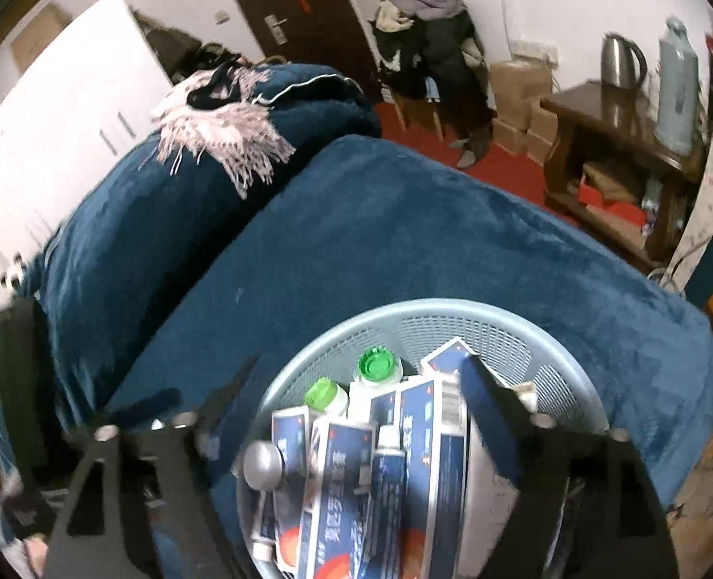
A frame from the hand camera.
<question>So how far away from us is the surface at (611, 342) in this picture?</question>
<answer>7.3 inches</answer>
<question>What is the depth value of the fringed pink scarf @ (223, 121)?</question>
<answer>19.6 inches</answer>
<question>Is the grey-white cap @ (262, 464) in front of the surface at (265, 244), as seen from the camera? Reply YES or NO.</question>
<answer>YES</answer>
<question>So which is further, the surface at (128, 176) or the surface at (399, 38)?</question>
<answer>the surface at (399, 38)</answer>
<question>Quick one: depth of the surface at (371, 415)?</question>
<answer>7.4 inches</answer>
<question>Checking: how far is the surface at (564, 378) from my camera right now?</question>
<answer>5.5 inches</answer>
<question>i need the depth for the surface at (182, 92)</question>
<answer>22.4 inches</answer>
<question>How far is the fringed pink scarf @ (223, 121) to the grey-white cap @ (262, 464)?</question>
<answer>23.7 inches</answer>
